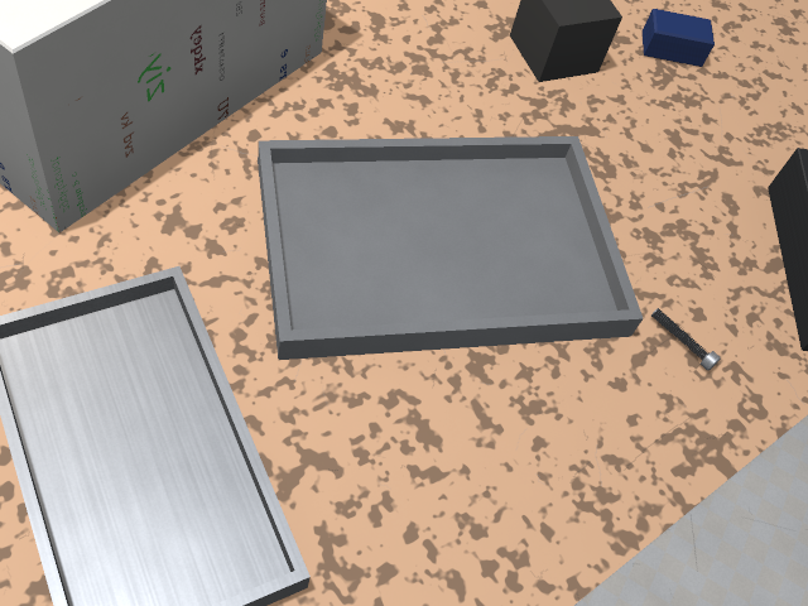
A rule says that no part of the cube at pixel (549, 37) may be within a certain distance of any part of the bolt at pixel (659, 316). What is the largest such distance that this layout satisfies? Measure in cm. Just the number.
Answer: 14
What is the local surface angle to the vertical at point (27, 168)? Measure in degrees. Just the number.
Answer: 0
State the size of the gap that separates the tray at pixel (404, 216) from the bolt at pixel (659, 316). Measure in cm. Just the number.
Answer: 1
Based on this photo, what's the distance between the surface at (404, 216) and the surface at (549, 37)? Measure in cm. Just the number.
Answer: 13
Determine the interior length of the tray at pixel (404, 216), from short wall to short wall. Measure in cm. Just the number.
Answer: 14
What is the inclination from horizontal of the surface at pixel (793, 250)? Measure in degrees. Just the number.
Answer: 90
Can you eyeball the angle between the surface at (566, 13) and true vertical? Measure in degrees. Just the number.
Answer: 90
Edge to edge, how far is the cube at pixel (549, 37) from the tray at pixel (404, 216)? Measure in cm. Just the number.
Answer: 5
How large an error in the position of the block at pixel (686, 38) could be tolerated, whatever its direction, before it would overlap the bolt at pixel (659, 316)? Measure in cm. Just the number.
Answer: 17
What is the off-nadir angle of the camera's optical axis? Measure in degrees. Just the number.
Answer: 35
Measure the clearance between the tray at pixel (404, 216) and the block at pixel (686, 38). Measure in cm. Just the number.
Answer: 9
